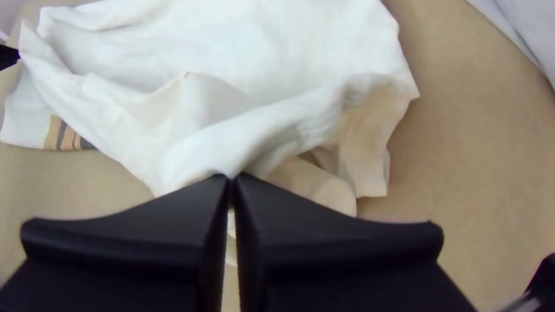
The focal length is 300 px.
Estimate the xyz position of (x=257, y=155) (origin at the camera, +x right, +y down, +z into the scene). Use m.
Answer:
(-0.007, 0.000, 0.112)

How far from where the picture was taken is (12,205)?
35.2cm

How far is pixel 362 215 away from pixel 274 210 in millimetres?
191

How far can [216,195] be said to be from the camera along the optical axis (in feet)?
0.258

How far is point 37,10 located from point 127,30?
0.386 meters

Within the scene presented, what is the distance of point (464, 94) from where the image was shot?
23.0 cm

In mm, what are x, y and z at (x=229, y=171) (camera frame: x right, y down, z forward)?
(-17, 6, 106)

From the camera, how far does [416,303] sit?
0.037m

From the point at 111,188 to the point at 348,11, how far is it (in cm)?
30.7

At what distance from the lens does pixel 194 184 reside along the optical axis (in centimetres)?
8.7

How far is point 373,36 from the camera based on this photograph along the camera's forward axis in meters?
0.225

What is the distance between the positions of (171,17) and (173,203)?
318 millimetres

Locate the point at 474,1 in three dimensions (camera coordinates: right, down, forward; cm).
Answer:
(21.4, -14.4, 23.1)

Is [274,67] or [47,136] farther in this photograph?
[47,136]

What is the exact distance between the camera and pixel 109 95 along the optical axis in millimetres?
267

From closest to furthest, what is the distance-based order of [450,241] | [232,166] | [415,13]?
[232,166]
[450,241]
[415,13]

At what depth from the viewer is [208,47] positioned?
0.960 ft

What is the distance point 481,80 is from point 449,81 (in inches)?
1.41

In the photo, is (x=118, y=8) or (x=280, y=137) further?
(x=118, y=8)

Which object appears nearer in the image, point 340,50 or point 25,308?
point 25,308

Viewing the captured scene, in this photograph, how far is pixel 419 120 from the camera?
0.238 metres

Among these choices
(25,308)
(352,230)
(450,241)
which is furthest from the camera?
(450,241)

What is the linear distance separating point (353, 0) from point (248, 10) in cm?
10.3
